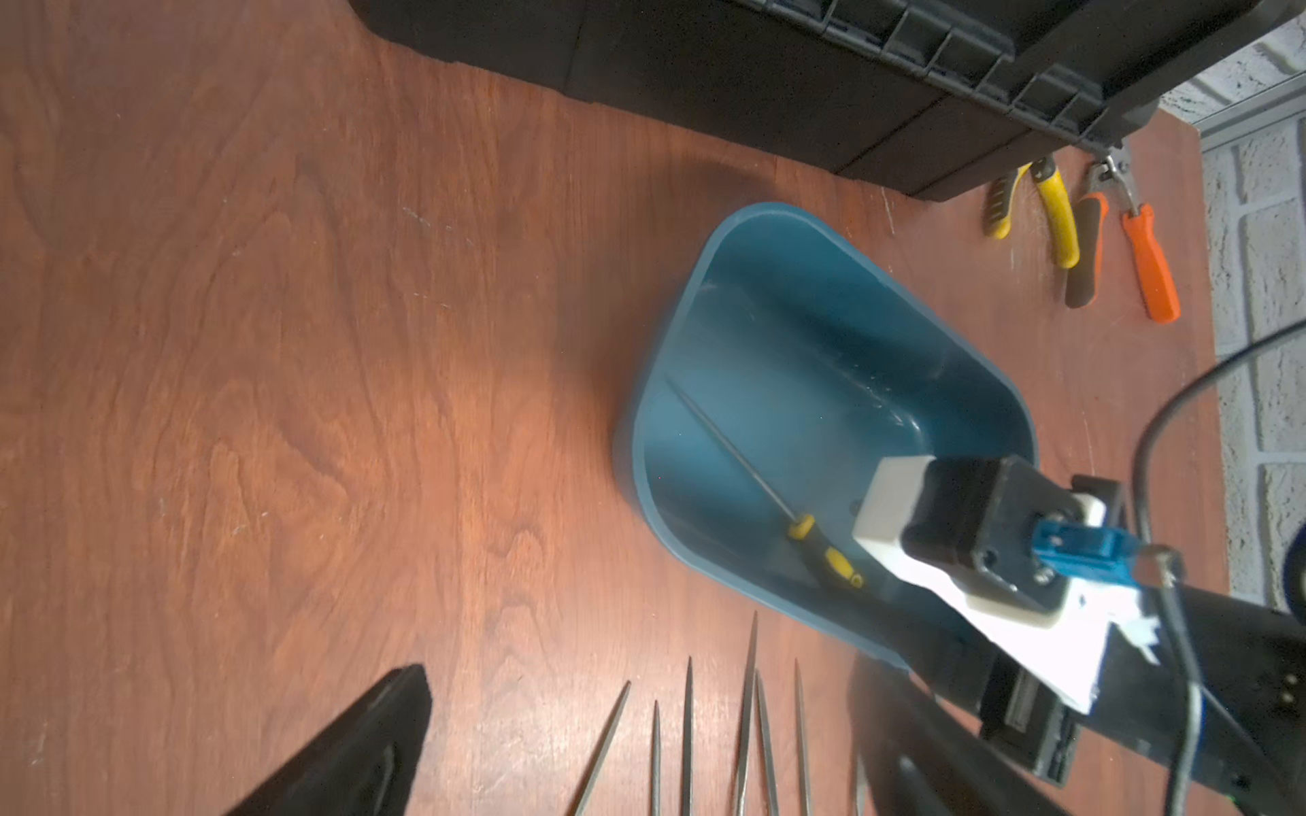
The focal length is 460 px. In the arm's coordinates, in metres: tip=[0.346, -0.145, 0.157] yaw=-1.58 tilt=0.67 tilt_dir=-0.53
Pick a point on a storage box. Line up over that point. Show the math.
Storage box: pixel (813, 338)
Spot straight below the gripper: (538, 552)
Error right in the image ~ 0.163 m
Error up in the image ~ 0.114 m
Image right, in the arm's axes = (cos(yaw), sin(yaw)) = (cos(-1.58), sin(-1.58)) = (-0.009, -1.000)
Image up, in the arm's axes = (-sin(yaw), cos(yaw)) = (1.000, -0.009)
Move = error right * image right + error up * image up = 0.163 * (-0.009, -1.000) + 0.114 * (1.000, -0.009) = (0.113, -0.164) m
Target = tip + move = (0.346, -0.145) + (0.113, -0.164) = (0.459, -0.309) m
Length of the move = sqrt(0.113**2 + (-0.164)**2) = 0.199 m
Lined up already (within 0.02 m)? 0.199 >= 0.02, so no
